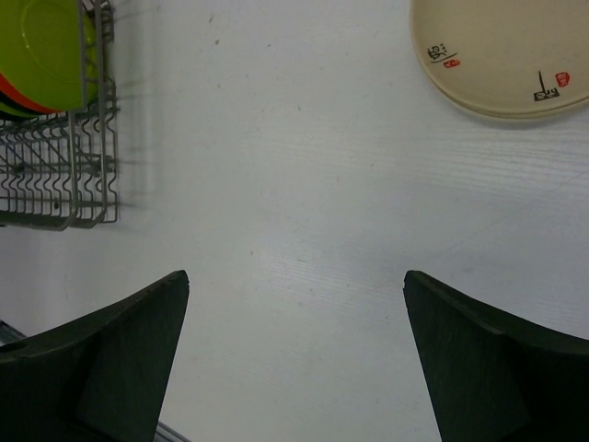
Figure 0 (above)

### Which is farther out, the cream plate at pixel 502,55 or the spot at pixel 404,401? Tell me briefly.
Probably the spot at pixel 404,401.

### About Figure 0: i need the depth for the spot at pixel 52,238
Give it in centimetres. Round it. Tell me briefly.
Estimated at 60 cm.

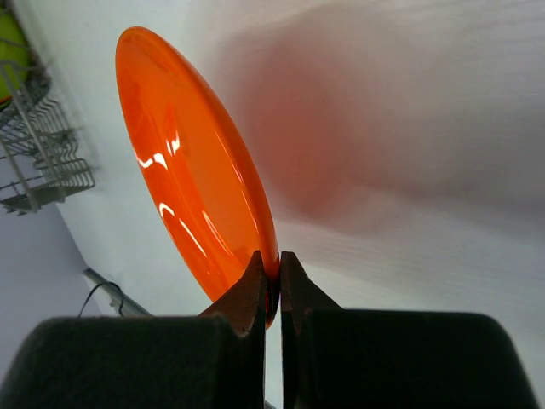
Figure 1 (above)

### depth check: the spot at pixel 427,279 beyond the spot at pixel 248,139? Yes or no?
no

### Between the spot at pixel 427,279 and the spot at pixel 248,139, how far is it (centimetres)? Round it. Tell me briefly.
I get 14 cm.

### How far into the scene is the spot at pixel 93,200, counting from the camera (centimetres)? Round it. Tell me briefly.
Looks like 56 cm.

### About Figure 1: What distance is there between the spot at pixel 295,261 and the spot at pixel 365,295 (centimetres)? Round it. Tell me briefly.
10 cm or so.

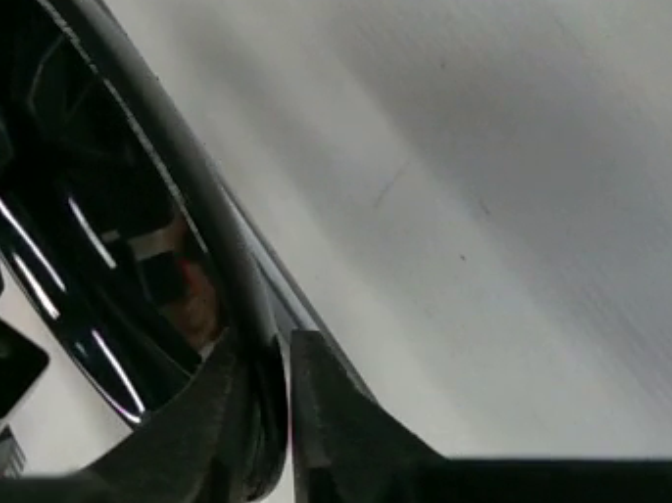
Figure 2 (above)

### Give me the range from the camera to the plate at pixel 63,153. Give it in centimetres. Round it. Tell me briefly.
20 cm.

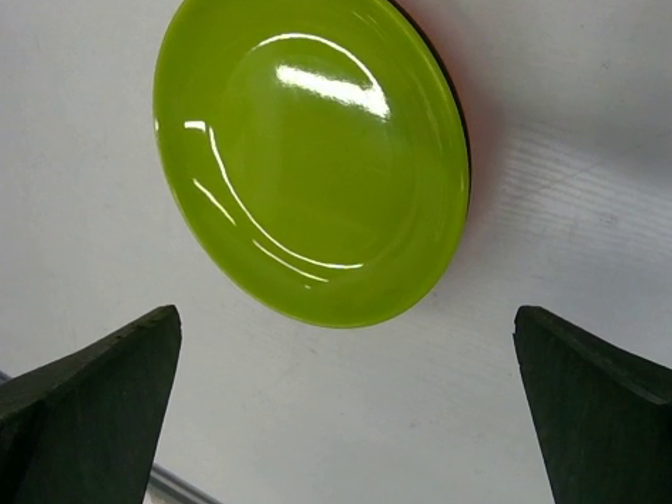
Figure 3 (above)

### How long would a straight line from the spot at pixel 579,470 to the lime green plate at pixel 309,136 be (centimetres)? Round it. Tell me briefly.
That's roughly 17 cm.

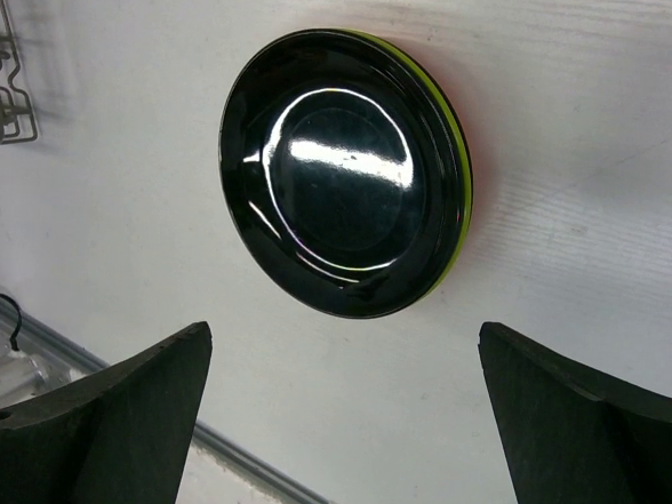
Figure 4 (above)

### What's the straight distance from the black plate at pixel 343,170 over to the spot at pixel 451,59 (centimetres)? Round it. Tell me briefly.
Around 7 cm.

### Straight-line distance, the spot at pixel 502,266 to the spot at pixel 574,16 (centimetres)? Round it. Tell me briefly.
Roughly 12 cm in a straight line.

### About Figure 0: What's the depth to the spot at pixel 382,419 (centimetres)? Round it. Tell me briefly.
33 cm.

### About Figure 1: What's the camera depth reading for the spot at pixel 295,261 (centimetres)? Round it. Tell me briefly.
Maybe 13 cm.

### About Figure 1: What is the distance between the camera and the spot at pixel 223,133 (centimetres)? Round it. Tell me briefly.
I'd say 11 cm.

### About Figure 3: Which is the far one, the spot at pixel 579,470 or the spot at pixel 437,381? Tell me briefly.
The spot at pixel 437,381, it's more distant.

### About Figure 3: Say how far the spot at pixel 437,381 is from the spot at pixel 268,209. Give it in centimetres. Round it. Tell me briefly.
Around 12 cm.

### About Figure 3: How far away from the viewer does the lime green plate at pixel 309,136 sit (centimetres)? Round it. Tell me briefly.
24 cm or so.

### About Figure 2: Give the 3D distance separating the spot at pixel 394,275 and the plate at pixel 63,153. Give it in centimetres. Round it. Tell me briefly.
I'd say 16 cm.

